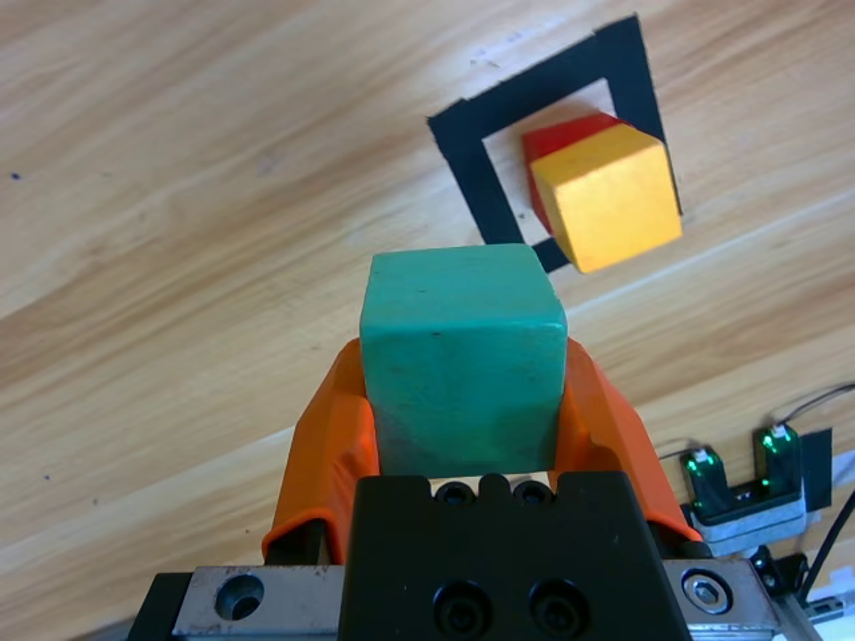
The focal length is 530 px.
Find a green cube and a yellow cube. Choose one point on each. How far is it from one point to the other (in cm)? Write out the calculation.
Green cube: at (464, 323), depth ~ 10.5 cm
Yellow cube: at (604, 187), depth ~ 18.6 cm
Offset in the image plane ~ 7.4 cm
Depth offset = 18.6 - 10.5 = 8.1 cm
Straight-line distance = sqrt(offset in the image plane**2 + depth offset**2) = sqrt(7.4**2 + 8.1**2) = 11.0 cm
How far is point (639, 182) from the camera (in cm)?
18.5
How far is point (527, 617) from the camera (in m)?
0.061
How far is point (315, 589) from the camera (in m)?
0.075
